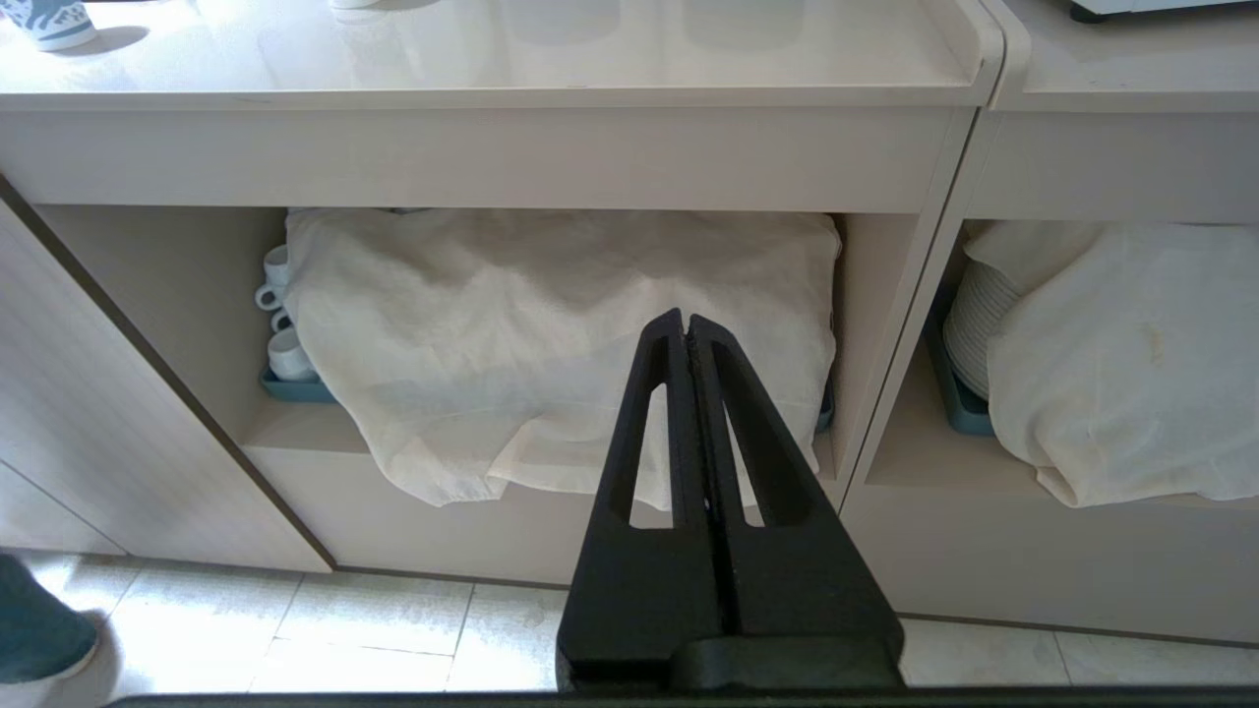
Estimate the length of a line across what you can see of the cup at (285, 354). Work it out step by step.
Physical span ≈ 7.3 cm
Edge pixels: (275, 334), (298, 381)
Apparent span = √((298 - 275)² + (381 - 334)²) = 52 px
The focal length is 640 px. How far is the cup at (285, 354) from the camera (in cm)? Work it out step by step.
Distance = focal length × physical span / apparent span = 640 × 7.3 / 52 = 89.8 cm
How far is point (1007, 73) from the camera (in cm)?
41.6
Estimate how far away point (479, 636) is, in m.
1.074
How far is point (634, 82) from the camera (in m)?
0.461
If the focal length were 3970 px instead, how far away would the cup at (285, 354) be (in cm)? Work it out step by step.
Distance = focal length × physical span / apparent span = 3970 × 7.3 / 52 = 557.3 cm
